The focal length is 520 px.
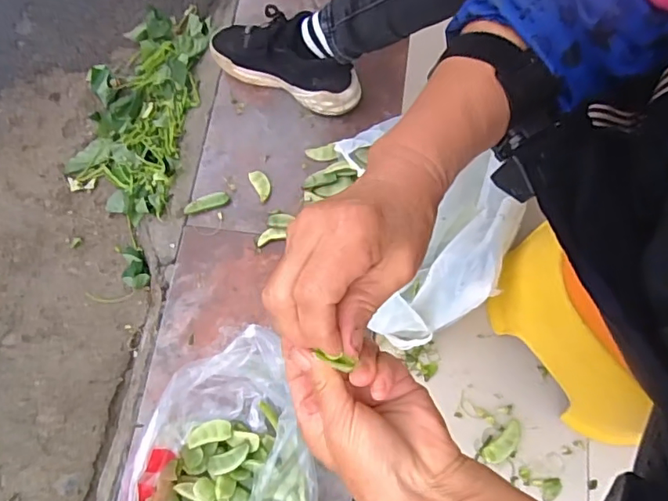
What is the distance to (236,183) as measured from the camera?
31.27 inches

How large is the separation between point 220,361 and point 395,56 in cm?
54.7

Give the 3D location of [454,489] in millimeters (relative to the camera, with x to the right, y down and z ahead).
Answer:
(62, 124, 274)

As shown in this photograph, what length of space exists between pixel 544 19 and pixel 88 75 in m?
0.88

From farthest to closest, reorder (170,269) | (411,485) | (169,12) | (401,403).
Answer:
(169,12)
(170,269)
(401,403)
(411,485)

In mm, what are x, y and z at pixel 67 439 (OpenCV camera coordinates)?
(-394, 280, 758)

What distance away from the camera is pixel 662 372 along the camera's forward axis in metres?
0.36

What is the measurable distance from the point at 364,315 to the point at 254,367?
1.348 ft

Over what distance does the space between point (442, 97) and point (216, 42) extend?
63.2cm

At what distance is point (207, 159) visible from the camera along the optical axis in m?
0.80

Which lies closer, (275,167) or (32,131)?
(275,167)

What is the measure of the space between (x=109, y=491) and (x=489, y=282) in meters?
0.56

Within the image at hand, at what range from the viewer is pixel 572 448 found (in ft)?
2.13

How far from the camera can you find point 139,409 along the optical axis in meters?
0.69

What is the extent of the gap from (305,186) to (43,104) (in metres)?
0.55

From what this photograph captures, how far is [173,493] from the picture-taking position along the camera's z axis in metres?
0.62

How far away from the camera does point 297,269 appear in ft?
0.86

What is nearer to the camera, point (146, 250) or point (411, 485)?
point (411, 485)

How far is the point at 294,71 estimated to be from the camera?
77.6 centimetres

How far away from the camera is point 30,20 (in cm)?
100.2

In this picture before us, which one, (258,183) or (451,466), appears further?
(258,183)

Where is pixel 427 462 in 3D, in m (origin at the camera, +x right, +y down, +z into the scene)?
(0.050, 0.113, 0.280)

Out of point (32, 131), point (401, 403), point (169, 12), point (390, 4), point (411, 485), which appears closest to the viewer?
point (411, 485)
